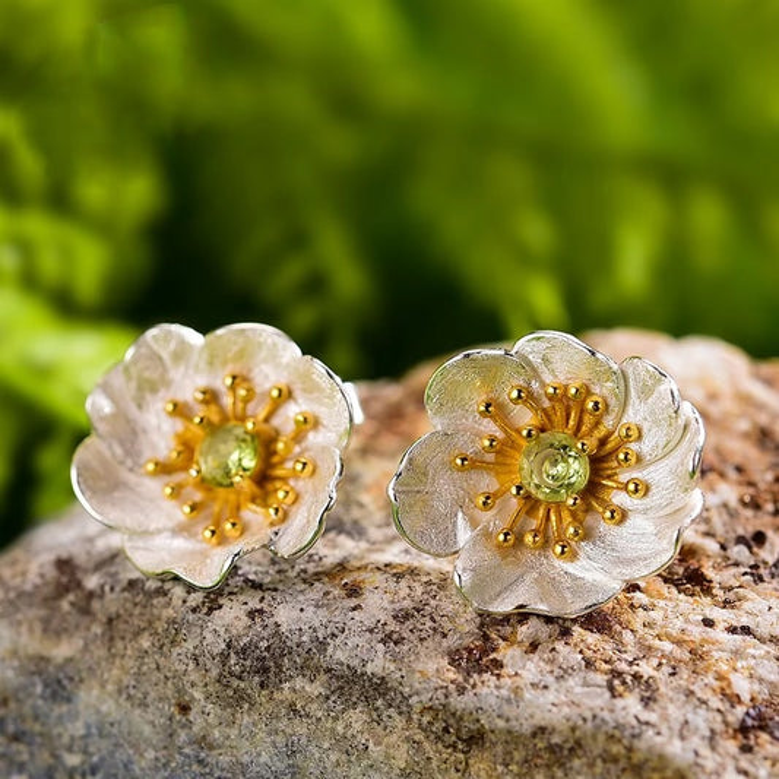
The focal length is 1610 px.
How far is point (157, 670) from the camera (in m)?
0.074
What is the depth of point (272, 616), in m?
0.073
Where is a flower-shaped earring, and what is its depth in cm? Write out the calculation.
Position in the image: (550, 475)
Opposite edges: (392, 502), (702, 446)
Apparent size = √((702 - 392)² + (502 - 446)²) = 315 px
Physical size ≈ 1.4 cm
Depth = focal length · physical size / apparent size = 1610 · 1.4 / 315 = 7.2 cm
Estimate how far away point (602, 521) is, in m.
0.073
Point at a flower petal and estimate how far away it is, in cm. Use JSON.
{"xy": [528, 579], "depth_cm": 7.2}
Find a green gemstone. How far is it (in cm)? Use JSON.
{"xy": [553, 468], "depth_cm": 7.2}
